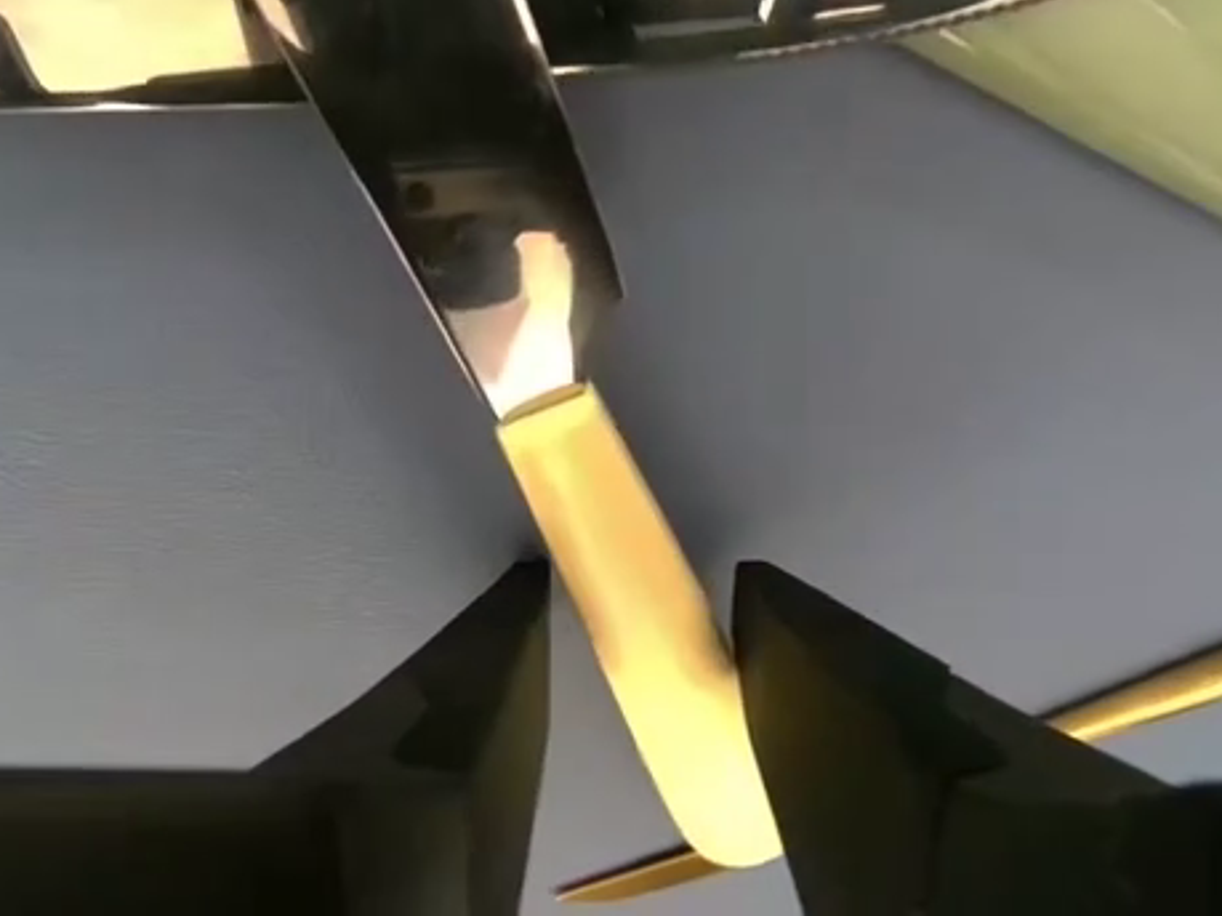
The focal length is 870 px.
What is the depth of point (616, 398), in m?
0.10
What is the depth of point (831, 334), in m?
0.10
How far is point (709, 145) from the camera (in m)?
0.08
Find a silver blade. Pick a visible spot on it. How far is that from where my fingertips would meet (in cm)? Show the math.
Where the fingertips would meet: at (639, 598), depth: about 11.0 cm
Silver blade: at (406, 35), depth: about 6.3 cm
Ahead = object depth - fingertip depth = 6.3 - 11.0 = -4.7 cm
Right of the fingertips: about -2.1 cm
Down from the fingertips: about -4.9 cm
Straight-line distance = sqrt(ahead^2 + right^2 + down^2) = sqrt((-4.7)^2 + (-2.1)^2 + (-4.9)^2) = 7.1 cm
